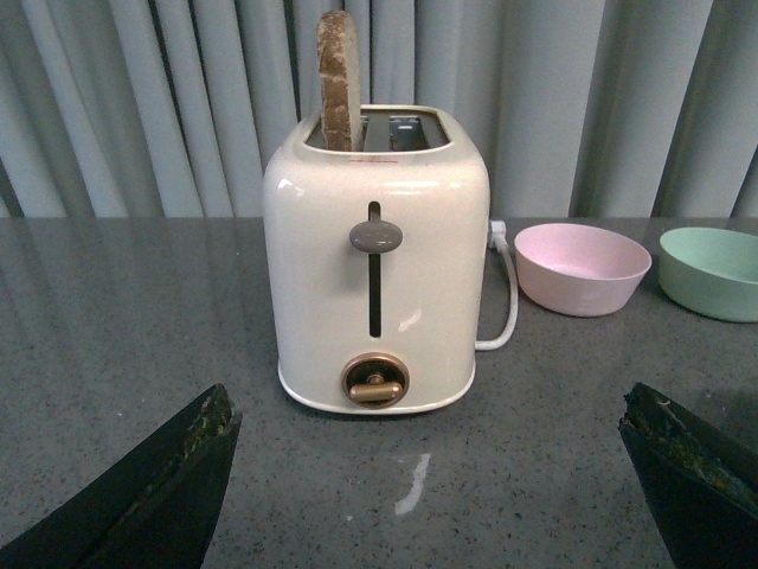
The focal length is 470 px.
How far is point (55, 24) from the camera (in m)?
0.503
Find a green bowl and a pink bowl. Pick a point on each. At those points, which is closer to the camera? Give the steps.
Green bowl: pixel (723, 293), depth ~ 39.0 cm
Pink bowl: pixel (588, 266), depth ~ 47.6 cm
Compare the depths: 39.0 < 47.6
Answer: green bowl
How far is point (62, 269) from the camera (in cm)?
49.9
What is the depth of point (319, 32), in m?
0.282
